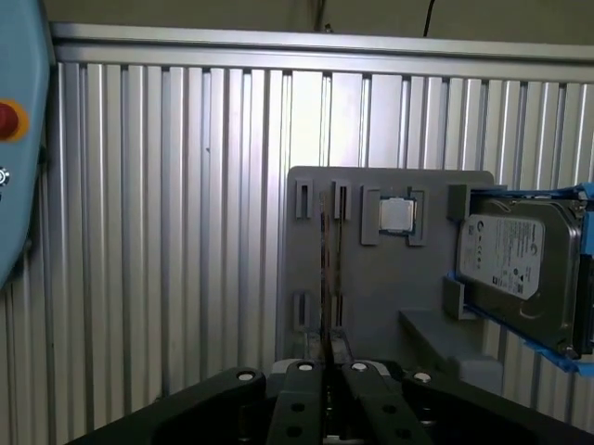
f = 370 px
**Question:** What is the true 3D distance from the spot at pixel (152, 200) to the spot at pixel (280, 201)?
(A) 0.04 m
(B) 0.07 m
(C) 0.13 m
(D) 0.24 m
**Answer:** (C)

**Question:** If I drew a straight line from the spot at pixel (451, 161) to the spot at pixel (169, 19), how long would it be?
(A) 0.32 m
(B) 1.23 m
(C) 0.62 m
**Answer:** (A)

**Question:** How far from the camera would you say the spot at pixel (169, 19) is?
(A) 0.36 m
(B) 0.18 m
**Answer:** (A)

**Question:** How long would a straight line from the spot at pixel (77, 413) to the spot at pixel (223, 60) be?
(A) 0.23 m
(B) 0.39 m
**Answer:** (B)

